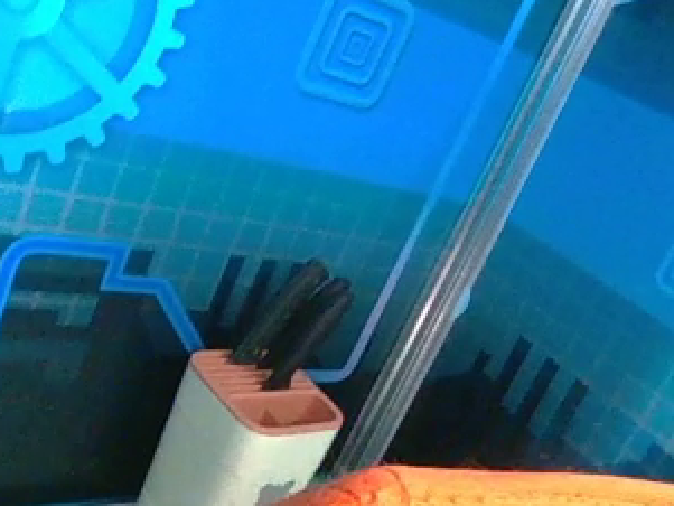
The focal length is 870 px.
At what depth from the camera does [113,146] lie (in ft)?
2.432

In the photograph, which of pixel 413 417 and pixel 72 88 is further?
pixel 413 417

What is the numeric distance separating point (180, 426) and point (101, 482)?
0.476 feet

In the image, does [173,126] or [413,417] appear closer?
[173,126]

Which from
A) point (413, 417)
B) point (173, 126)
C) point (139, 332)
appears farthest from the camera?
point (413, 417)

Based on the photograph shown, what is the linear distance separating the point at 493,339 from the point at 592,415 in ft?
0.496

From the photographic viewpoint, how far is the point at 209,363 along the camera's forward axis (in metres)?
0.857

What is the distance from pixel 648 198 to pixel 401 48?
0.306 metres

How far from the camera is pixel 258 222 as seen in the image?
2.894 ft

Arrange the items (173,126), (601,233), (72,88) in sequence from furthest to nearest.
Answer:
(601,233) → (173,126) → (72,88)

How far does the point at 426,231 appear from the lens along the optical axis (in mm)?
1040

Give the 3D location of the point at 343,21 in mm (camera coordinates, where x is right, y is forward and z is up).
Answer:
(6, 818, 218)

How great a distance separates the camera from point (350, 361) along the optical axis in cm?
107.9

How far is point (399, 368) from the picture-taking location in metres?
1.117

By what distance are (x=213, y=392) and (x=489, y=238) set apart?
40.7 cm

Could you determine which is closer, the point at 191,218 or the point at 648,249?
the point at 191,218

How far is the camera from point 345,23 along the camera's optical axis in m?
0.822

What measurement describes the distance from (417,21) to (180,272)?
1.125 ft

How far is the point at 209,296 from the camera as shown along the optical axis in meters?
0.891

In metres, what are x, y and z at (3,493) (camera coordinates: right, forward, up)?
(-0.329, 0.854, -0.237)

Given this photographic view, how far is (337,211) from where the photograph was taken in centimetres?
93.7

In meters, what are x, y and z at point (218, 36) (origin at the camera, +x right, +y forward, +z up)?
(-0.103, 0.748, 0.186)

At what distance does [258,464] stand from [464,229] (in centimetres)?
40.6
